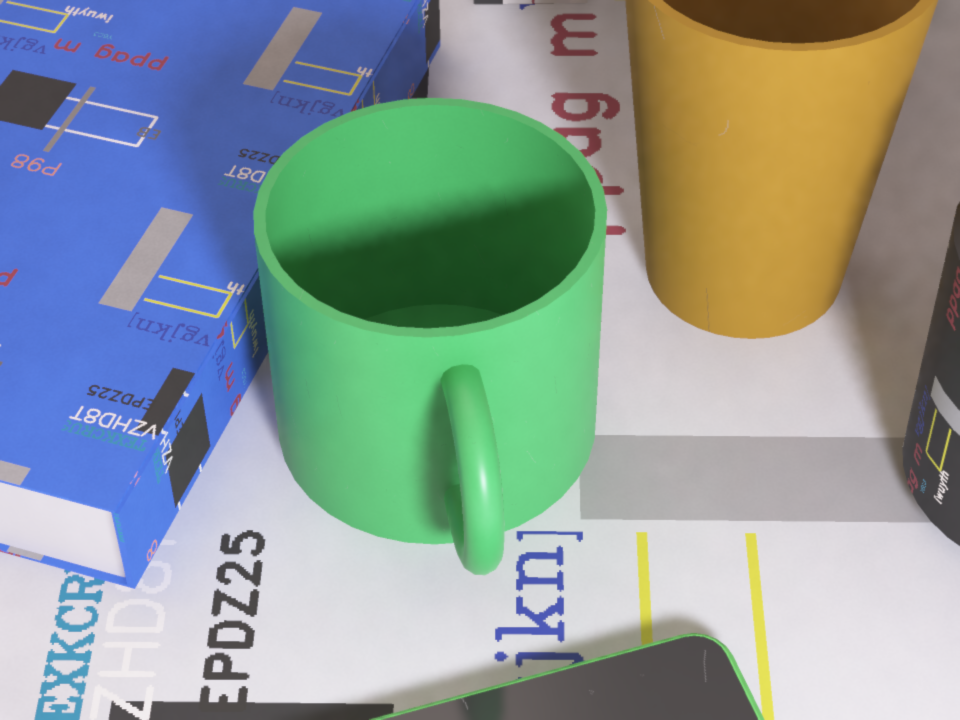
(1) How much extra depth does the surface at (71, 13) have over the surface at (202, 352)?
Solution: 103 mm.
(2) How far away does the mug @ (433, 258) sit from the point where this was shot?
Solution: 570 mm.
(3) What depth would a depth sensor at the camera report for the surface at (163, 549)?
Solution: 527 mm.
(4) Say whether the surface at (177, 212) is located less than 1000 mm from the camera that shot this. Write 1 for yes and 0 for no.
Solution: 1
(5) Please tell me the depth of the surface at (937, 34) as seen from the camera.
Solution: 677 mm.
